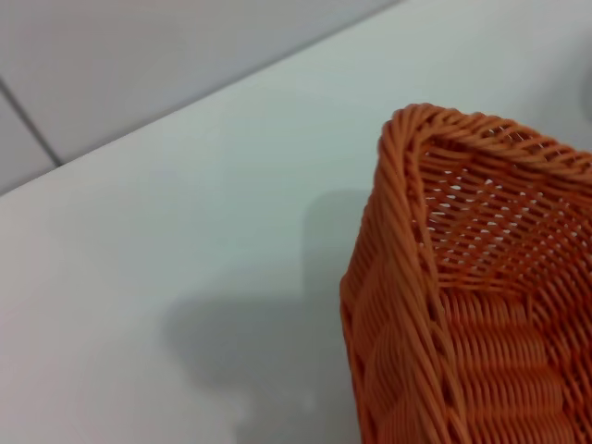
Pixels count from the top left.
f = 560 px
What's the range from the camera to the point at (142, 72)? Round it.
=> Somewhere near 39 cm.
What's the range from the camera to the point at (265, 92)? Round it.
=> Somewhere near 43 cm.
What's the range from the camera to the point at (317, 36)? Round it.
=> Somewhere near 45 cm.
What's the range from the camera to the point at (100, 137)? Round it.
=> Somewhere near 41 cm.
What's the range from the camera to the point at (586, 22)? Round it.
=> Somewhere near 50 cm.
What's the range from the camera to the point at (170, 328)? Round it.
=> Somewhere near 34 cm.
